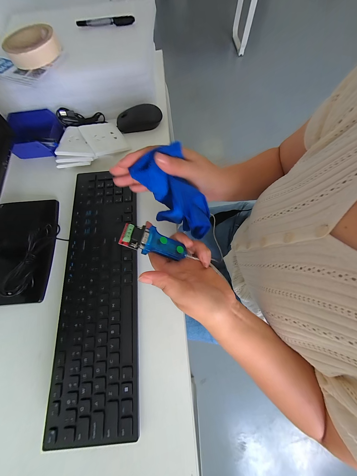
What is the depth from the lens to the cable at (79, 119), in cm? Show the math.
Edges: (56, 115), (106, 121)
Actual size across the line of sight ≈ 12.0 cm
Size in the image = √((106 - 56)² + (121 - 115)²) = 50 px
Focal length ≈ 170 px
Distance = focal length × actual size / size in the image = 170 × 12.0 / 50 = 40.8 cm
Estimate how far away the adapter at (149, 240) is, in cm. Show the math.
Edges: (123, 230), (187, 256)
Actual size across the line of sight ≈ 9.1 cm
Size in the image = √((187 - 123)² + (256 - 230)²) = 69 px
Distance = focal length × actual size / size in the image = 170 × 9.1 / 69 = 22.4 cm
